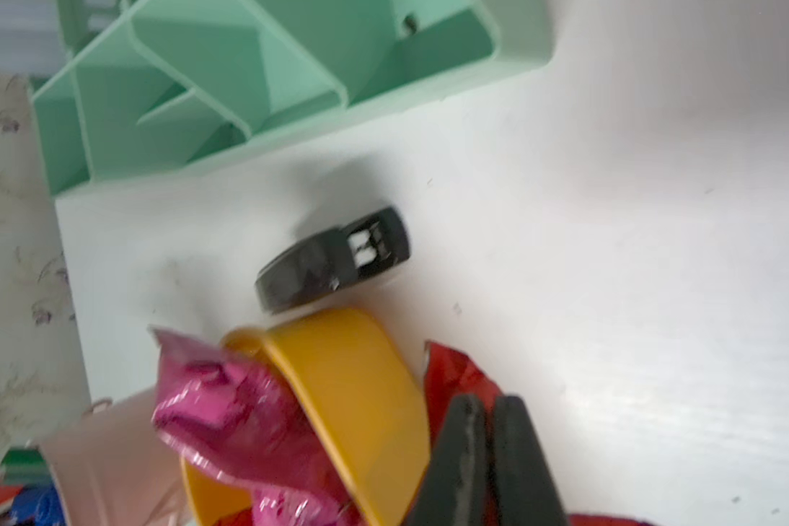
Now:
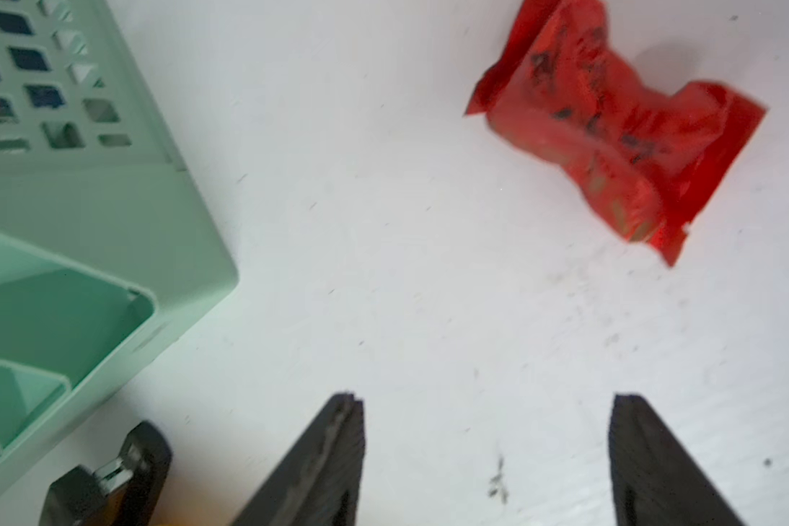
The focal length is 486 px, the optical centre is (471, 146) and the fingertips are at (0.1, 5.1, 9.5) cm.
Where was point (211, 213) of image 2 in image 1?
out of view
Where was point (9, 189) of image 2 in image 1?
out of view
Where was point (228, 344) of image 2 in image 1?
[509, 127]
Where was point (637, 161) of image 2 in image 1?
out of view
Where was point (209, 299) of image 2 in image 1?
[514, 66]
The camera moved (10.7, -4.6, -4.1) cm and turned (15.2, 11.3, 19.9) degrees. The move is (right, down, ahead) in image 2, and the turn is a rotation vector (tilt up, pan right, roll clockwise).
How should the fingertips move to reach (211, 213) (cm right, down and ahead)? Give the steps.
In image 1: out of view, so can't triangulate
Depth by eye ≈ 24.8 cm
Right of the camera ≈ -13.3 cm
Down from the camera ≈ 3.2 cm
Offset = (right, down, depth) - fingertips = (-13.3, 3.2, 24.8) - (0.1, 5.1, 9.5) = (-13.4, -1.9, 15.3) cm
Between the fingers? no
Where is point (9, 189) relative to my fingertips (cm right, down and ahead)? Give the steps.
In image 1: out of view, so can't triangulate
Depth by eye ≈ 18.7 cm
Right of the camera ≈ -17.9 cm
Down from the camera ≈ 1.5 cm
Offset = (right, down, depth) - fingertips = (-17.9, 1.5, 18.7) - (0.1, 5.1, 9.5) = (-18.0, -3.6, 9.2) cm
Between the fingers? no
